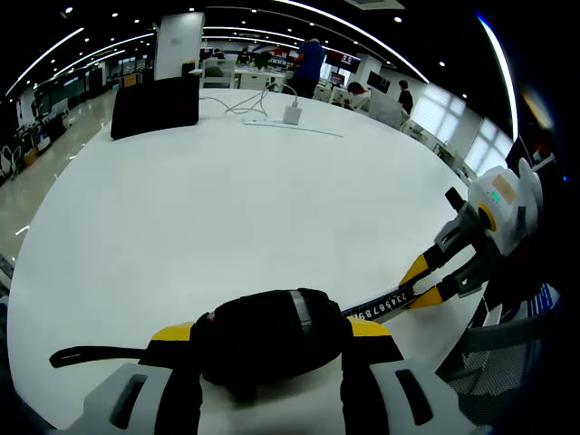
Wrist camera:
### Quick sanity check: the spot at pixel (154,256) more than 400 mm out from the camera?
no

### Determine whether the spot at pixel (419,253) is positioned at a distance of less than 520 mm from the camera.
yes

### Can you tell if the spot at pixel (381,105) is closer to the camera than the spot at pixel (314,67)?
yes

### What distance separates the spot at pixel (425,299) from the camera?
approx. 158 mm

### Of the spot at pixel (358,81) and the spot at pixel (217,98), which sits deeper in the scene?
the spot at pixel (358,81)

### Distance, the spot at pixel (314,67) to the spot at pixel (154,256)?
approx. 3434 mm

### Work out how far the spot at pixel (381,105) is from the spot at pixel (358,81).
approx. 3932 mm

